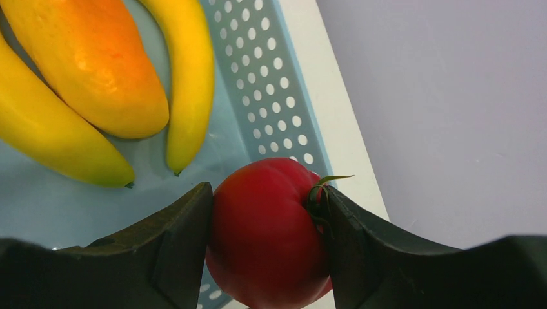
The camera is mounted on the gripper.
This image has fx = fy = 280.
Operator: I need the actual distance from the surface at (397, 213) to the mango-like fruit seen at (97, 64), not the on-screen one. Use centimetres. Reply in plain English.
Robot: Estimated: 43.5 cm.
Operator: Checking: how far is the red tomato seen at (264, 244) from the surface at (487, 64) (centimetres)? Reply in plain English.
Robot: Roughly 33.8 cm.
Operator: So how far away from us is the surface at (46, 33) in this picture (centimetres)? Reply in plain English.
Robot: Estimated at 13.9 cm.
